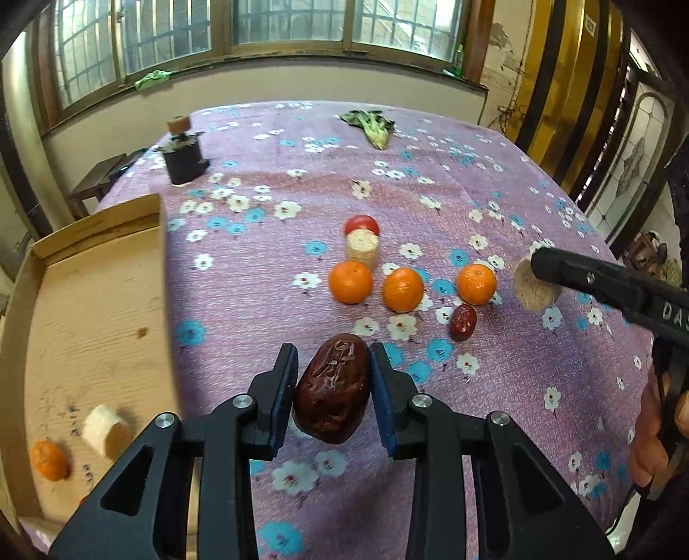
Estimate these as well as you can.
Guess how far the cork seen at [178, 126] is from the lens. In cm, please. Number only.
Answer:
26.4
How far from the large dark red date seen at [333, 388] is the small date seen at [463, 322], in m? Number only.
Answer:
0.131
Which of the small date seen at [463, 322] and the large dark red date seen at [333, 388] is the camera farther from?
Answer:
small date
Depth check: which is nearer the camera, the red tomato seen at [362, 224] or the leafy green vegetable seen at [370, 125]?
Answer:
red tomato
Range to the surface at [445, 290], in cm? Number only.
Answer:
22.1
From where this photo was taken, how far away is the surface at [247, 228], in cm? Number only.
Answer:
25.4
